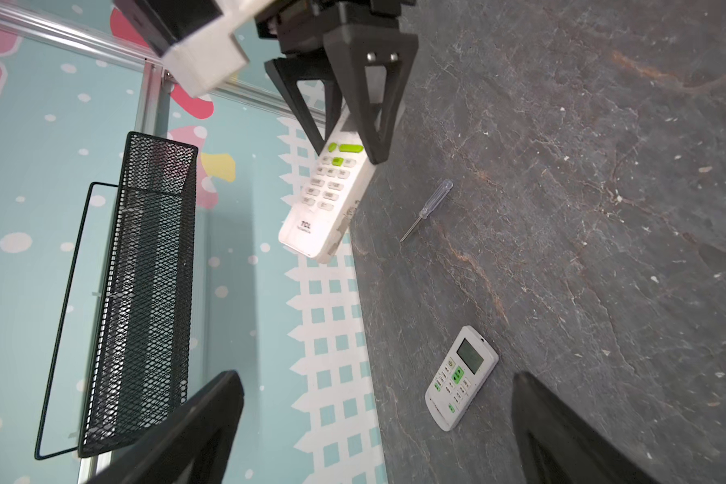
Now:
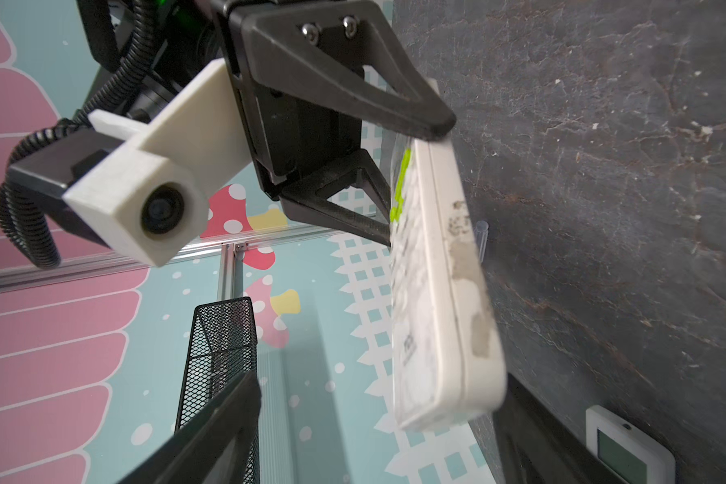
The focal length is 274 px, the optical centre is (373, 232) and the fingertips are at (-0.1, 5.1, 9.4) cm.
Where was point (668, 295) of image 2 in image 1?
[544, 278]
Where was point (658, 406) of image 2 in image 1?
[504, 333]
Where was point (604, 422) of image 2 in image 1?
[470, 335]
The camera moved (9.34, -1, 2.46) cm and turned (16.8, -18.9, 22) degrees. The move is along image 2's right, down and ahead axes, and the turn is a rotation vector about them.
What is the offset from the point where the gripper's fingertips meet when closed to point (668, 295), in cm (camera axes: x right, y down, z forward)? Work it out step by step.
In image 1: (544, 278)
Lens distortion: small
With the camera's turn undone = (544, 278) rotated by (-16.8, 18.9, -22) degrees = (757, 275)
Disparity in x = 757 - 668 = 89 px
Pixels from centre = 757 - 373 = 384 px
Depth = (focal length * move right - pixels from centre * move ahead) / disparity = (274 * 9.34 - 384 * 2.46) / 89 = (2559.16 - 944.64) / 89 = 1614.52 / 89 = 18.1 cm
Right of the camera ≈ 19.6 cm
Down from the camera ≈ 4.0 cm
Offset = (right, down, depth) - fingertips = (19.6, 4.0, 18.1) - (-0.1, 5.1, 9.4) = (19.7, -1.1, 8.7) cm
Between the fingers? no
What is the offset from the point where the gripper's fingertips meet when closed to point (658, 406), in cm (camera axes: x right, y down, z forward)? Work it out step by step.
In image 1: (504, 333)
Lens distortion: small, but non-square pixels can throw off triangulation
Depth ≈ 20.4 cm
Right of the camera ≈ 21.3 cm
Down from the camera ≈ 12.3 cm
Offset = (right, down, depth) - fingertips = (21.3, 12.3, 20.4) - (-0.1, 5.1, 9.4) = (21.4, 7.2, 11.0) cm
Between the fingers? no
